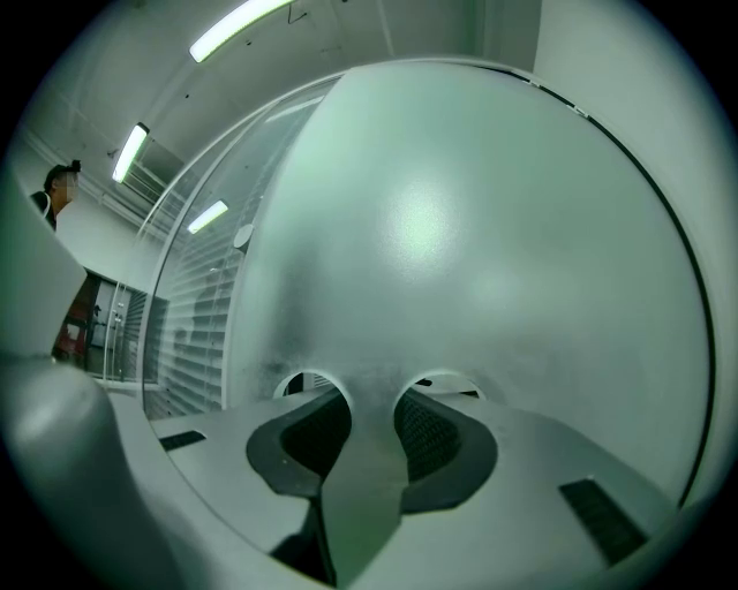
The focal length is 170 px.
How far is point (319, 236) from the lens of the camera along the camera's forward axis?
0.418 feet

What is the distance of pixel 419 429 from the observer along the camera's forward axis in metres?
0.075

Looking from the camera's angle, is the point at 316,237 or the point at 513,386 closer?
the point at 513,386

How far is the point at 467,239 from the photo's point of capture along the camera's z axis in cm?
11.1

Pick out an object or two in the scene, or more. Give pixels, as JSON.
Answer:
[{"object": "pale upright door handle", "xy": [366, 474]}]

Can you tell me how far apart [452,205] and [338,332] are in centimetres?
12.5

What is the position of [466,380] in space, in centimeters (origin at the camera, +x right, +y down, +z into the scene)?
(5.9, 5.3, 9.4)

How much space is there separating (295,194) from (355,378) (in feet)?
0.547

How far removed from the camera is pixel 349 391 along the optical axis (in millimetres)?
100

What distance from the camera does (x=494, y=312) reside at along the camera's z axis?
9.8 centimetres

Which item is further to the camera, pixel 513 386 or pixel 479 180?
pixel 479 180

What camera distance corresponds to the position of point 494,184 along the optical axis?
118mm

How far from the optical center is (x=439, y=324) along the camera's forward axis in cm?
10.2

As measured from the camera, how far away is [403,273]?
0.365ft

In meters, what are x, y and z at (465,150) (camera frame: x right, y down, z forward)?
(0.093, -0.145, 0.131)

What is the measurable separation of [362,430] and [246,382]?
9.6 cm

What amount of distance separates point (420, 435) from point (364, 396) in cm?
3.9
